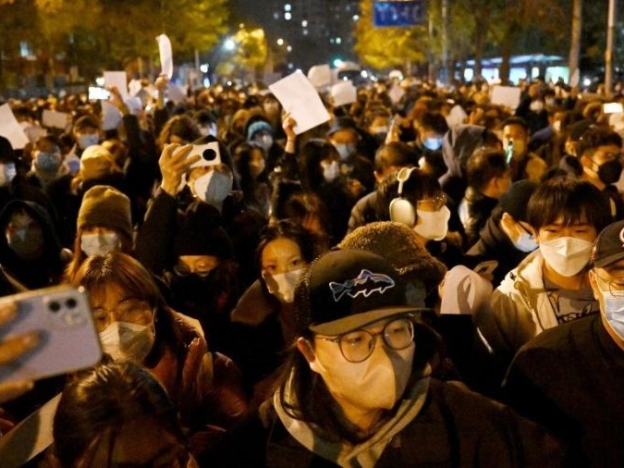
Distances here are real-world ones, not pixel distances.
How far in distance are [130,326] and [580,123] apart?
581 centimetres

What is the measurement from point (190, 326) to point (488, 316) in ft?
4.39

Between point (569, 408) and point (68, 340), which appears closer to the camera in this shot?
point (68, 340)

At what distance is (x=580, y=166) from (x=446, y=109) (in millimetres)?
7750

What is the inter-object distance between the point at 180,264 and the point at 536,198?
2.17 meters

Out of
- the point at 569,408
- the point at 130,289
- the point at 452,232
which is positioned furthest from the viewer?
the point at 452,232

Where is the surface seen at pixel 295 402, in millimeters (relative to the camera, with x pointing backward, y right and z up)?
(-2228, -49, -493)

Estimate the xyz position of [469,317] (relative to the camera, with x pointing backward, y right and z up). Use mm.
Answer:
(-3744, 770, -410)

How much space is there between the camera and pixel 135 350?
3.07 m

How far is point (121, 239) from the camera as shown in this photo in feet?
15.3

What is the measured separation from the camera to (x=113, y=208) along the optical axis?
15.4ft

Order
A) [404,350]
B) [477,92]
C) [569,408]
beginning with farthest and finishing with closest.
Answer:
[477,92] → [569,408] → [404,350]

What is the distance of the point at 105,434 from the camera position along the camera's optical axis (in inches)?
86.4

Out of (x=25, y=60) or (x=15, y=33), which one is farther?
(x=25, y=60)

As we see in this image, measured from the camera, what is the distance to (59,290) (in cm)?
114

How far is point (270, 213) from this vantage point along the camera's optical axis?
6299 millimetres

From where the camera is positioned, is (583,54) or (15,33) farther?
(583,54)

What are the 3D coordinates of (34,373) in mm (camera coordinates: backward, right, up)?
(-1137, -414, -208)

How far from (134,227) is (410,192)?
331cm

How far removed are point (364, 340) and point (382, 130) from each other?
9.38 m

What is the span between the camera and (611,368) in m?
2.57

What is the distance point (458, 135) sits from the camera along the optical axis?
7.96m

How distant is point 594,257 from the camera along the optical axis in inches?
108
